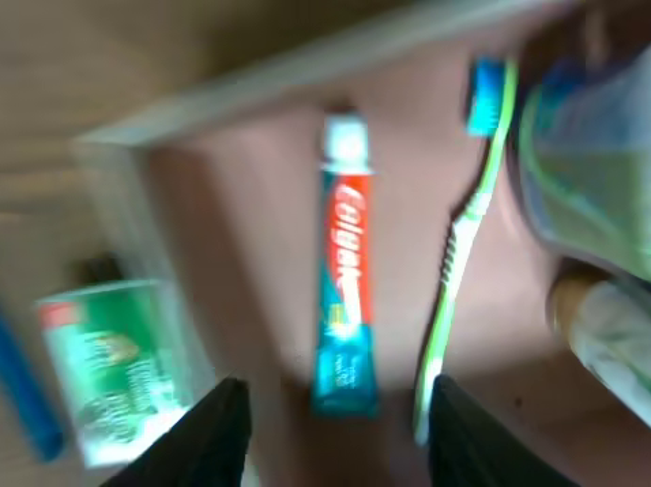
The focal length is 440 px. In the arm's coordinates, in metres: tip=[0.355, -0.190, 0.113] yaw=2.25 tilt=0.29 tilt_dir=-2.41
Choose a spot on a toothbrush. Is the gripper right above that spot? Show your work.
Toothbrush: at (459, 275)
Where the gripper would land: (329, 277)
Error right in the picture: about 0.063 m
Error up in the picture: about -0.001 m
Picture right, in the arm's axes = (cos(yaw), sin(yaw)) = (cos(2.25), sin(2.25)) = (-0.628, 0.778)
Picture up, in the arm's axes = (-sin(yaw), cos(yaw)) = (-0.778, -0.628)
Move = error right * picture right + error up * picture up = 0.063 * (-0.628, 0.778) + (-0.001) * (-0.778, -0.628) = (-0.039, 0.050) m
Target = tip + move = (0.355, -0.190) + (-0.039, 0.050) = (0.316, -0.140) m
Length of the move = sqrt((-0.039)^2 + 0.050^2) = 0.063 m
Lined up (within 0.02 m)? 0.063 >= 0.02, so no
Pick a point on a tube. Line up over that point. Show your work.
Tube: at (345, 289)
Where the gripper would land: (329, 277)
Error right in the picture: about 0.008 m
Error up in the picture: about -0.005 m
Picture right, in the arm's axes = (cos(yaw), sin(yaw)) = (cos(2.25), sin(2.25)) = (-0.628, 0.778)
Picture up, in the arm's axes = (-sin(yaw), cos(yaw)) = (-0.778, -0.628)
Move = error right * picture right + error up * picture up = 0.008 * (-0.628, 0.778) + (-0.005) * (-0.778, -0.628) = (-0.001, 0.009) m
Target = tip + move = (0.355, -0.190) + (-0.001, 0.009) = (0.354, -0.181) m
Length of the move = sqrt((-0.001)^2 + 0.009^2) = 0.009 m
Lined up before the move (within 0.02 m)? 0.009 < 0.02, so yes
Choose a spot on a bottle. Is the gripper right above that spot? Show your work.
Bottle: at (624, 161)
Where the gripper would land: (329, 277)
Error right in the picture: about 0.078 m
Error up in the picture: about 0.052 m
Picture right, in the arm's axes = (cos(yaw), sin(yaw)) = (cos(2.25), sin(2.25)) = (-0.628, 0.778)
Picture up, in the arm's axes = (-sin(yaw), cos(yaw)) = (-0.778, -0.628)
Move = error right * picture right + error up * picture up = 0.078 * (-0.628, 0.778) + 0.052 * (-0.778, -0.628) = (-0.089, 0.028) m
Target = tip + move = (0.355, -0.190) + (-0.089, 0.028) = (0.266, -0.162) m
Length of the move = sqrt((-0.089)^2 + 0.028^2) = 0.093 m
Lined up (within 0.02 m)? 0.093 >= 0.02, so no
